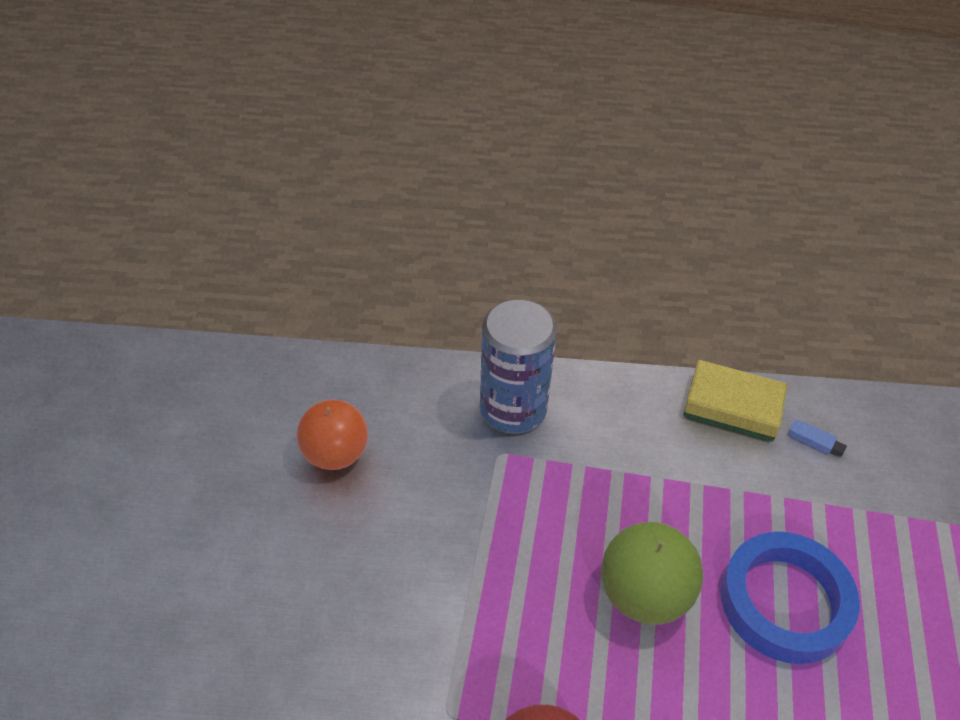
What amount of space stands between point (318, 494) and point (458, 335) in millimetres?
1267

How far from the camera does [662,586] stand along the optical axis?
2.324 ft

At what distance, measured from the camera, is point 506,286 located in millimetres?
2191

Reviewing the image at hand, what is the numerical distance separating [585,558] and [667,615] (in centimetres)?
10.0

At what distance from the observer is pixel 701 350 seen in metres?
2.071

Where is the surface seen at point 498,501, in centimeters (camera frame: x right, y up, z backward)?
(1.7, -12.8, -83.3)

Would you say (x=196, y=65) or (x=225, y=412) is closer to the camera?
(x=225, y=412)

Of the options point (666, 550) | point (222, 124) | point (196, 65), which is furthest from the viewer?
point (196, 65)

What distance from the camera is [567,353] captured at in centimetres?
205.7

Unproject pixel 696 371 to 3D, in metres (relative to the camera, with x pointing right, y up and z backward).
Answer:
(0.213, -0.011, -0.907)

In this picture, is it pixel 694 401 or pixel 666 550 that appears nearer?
pixel 666 550

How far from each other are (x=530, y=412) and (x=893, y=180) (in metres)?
2.015

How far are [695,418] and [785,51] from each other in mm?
2370

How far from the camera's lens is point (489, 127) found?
2604 mm

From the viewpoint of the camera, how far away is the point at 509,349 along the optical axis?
31.22 inches

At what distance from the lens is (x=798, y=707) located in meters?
0.716

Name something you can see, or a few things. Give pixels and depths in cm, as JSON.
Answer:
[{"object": "sponge", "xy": [736, 400], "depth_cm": 88.3}, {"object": "plug", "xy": [816, 438], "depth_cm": 87.5}]

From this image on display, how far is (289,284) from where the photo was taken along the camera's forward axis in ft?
7.155
